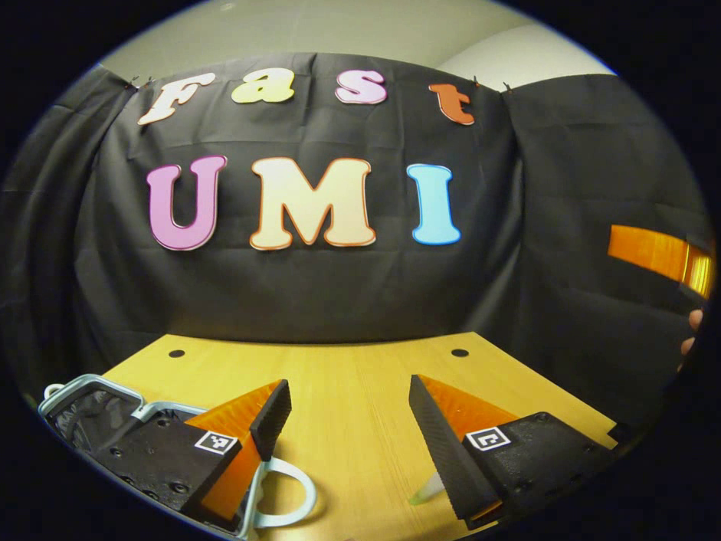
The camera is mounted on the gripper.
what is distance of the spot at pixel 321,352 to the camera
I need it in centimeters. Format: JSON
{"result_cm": 59.9}
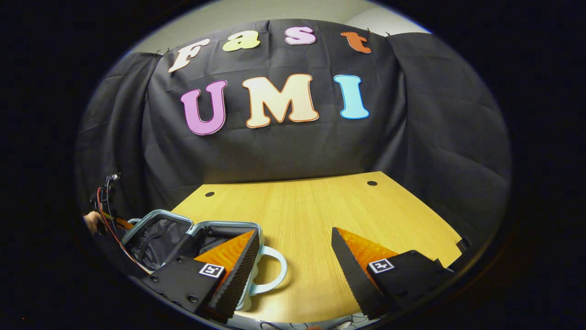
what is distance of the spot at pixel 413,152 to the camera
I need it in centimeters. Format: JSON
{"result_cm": 73.4}
